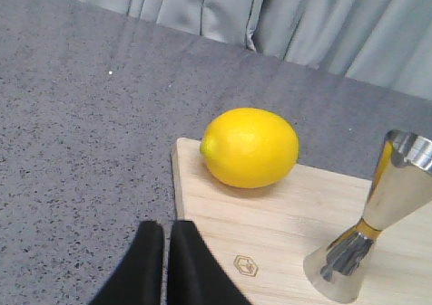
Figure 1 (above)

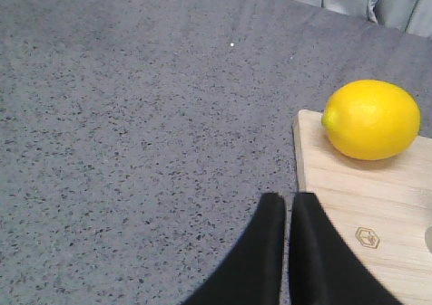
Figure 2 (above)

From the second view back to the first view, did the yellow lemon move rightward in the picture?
No

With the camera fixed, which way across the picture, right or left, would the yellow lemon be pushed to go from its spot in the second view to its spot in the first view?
Left

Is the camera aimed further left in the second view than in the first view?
Yes

